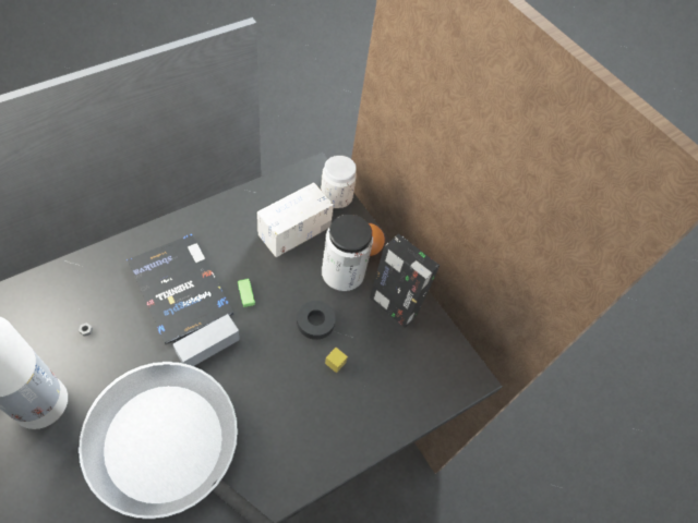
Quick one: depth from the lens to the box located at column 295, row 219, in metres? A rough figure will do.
1.10
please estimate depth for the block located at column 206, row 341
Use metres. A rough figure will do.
0.99
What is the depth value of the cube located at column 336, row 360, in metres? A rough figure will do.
1.01
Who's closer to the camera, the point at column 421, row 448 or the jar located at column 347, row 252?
jar located at column 347, row 252
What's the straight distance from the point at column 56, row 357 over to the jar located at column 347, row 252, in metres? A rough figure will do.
0.54
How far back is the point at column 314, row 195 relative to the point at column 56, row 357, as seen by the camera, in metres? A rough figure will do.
0.15
